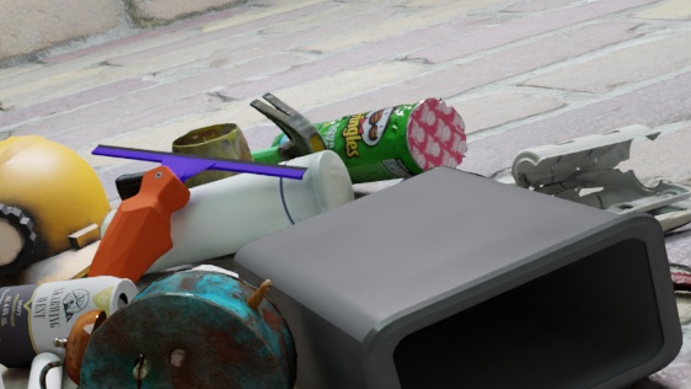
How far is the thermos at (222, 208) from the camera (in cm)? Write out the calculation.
Edge pixels: (89, 267), (355, 198)
True span parallel to the image plane ~ 24.0 cm
Span in pixels = sqrt((355 - 89)**2 + (267 - 198)**2) = 275 px
Focal length ~ 1130 px
Depth = focal length * true span / span in pixels = 1130 * 24.0 / 275 = 98.6 cm
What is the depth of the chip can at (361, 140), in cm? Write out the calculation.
Edge pixels: (255, 160), (462, 117)
True span parallel to the image plane ~ 20.6 cm
Span in pixels = sqrt((462 - 255)**2 + (160 - 117)**2) = 211 px
Depth = focal length * true span / span in pixels = 1130 * 20.6 / 211 = 110.3 cm
